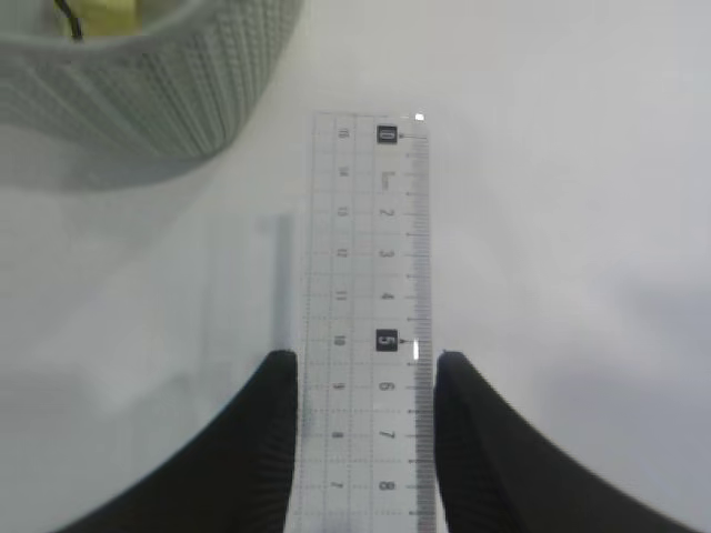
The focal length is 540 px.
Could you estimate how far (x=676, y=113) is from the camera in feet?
0.758

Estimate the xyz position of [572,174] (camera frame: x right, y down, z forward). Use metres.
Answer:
(0.087, -0.030, 0.221)

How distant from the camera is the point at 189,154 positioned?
201 mm

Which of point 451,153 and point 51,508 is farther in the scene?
point 451,153

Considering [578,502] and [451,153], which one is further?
[451,153]

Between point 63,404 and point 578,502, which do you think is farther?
point 63,404

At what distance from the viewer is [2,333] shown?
194mm

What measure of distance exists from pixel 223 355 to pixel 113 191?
0.076 m

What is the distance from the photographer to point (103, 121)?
158mm

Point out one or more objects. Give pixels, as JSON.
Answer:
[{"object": "clear ruler", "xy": [367, 311]}]

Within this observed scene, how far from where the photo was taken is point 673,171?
224mm

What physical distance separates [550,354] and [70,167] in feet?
0.634

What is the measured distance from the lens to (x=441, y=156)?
0.220 metres

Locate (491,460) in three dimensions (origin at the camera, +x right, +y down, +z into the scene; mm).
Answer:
(19, 30, 77)

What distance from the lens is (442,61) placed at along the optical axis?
232mm

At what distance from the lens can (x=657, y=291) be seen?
21.0cm

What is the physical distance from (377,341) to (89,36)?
0.606 feet

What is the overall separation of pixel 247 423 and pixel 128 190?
0.148m
